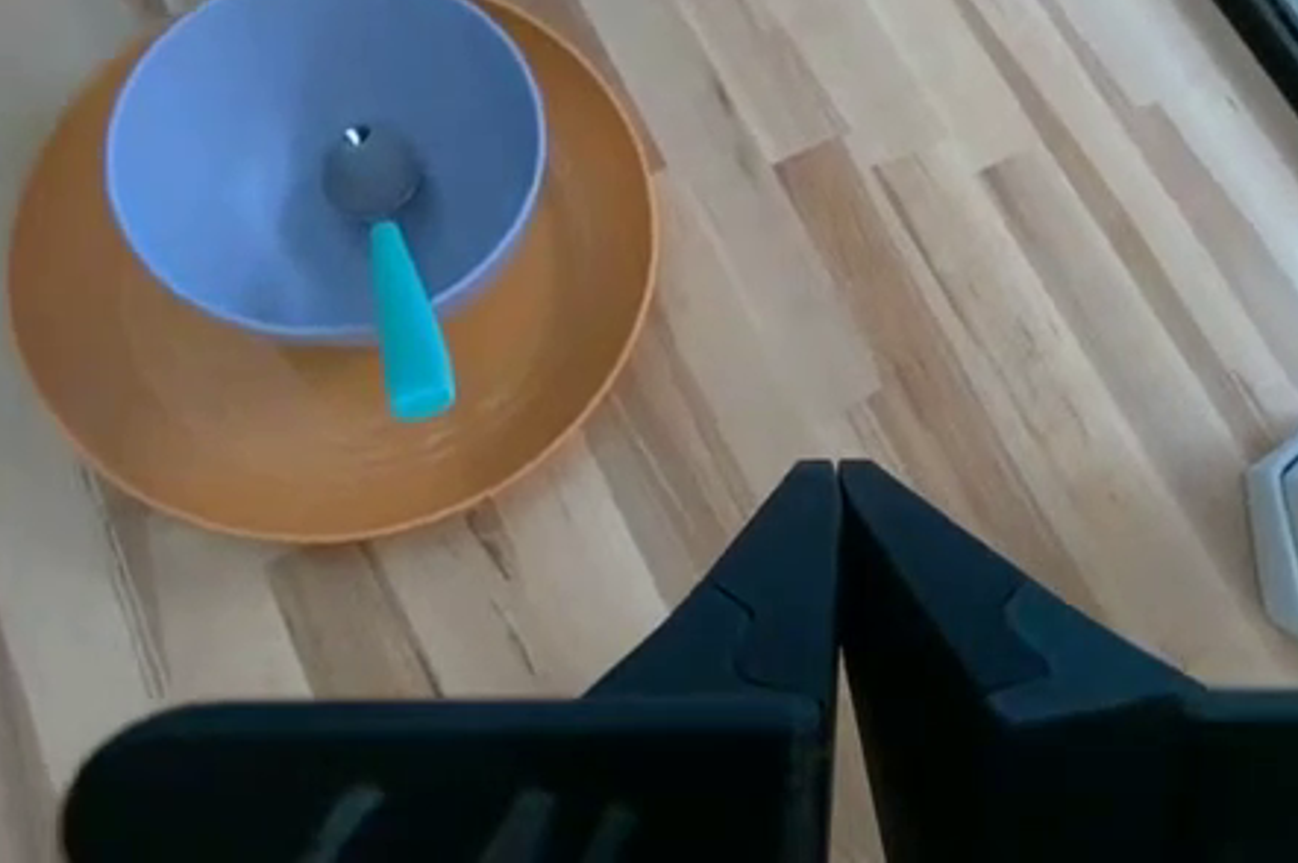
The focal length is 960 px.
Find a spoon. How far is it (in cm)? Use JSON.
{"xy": [374, 174], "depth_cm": 39.6}
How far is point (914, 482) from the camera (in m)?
0.41
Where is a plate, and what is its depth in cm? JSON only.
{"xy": [230, 424], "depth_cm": 37.8}
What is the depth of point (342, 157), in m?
0.40
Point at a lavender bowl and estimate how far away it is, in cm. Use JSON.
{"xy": [321, 51], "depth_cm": 38.0}
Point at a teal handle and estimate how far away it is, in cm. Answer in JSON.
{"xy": [421, 380], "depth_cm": 27.2}
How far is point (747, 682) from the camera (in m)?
0.06
